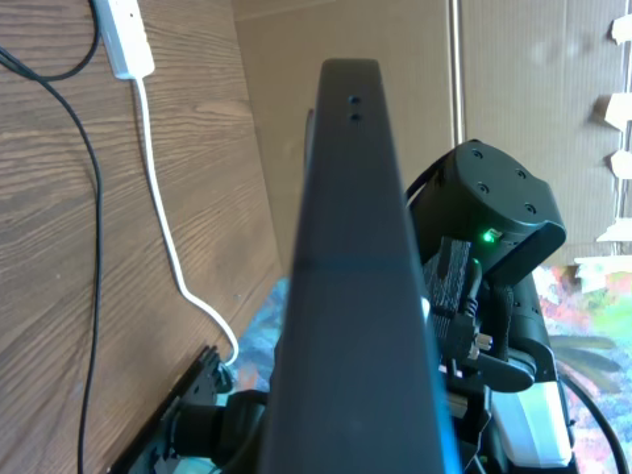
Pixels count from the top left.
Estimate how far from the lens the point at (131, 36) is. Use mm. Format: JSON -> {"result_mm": 523}
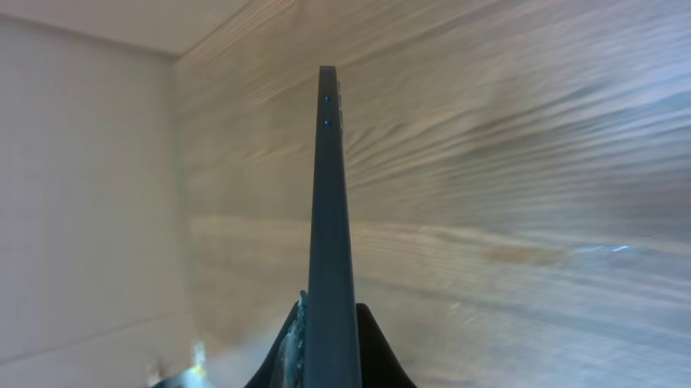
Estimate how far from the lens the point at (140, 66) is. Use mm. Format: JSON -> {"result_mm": 801}
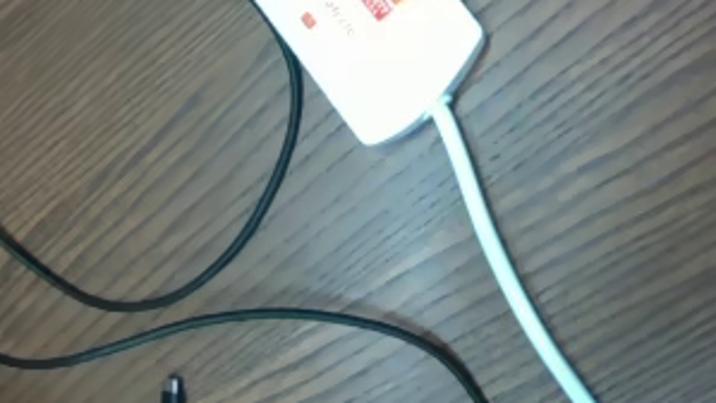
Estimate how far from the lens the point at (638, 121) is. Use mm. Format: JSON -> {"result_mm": 323}
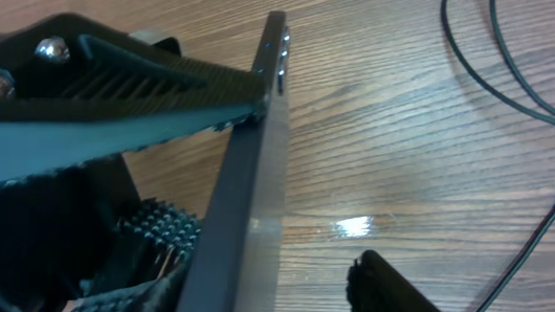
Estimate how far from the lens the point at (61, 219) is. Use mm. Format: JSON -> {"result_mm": 130}
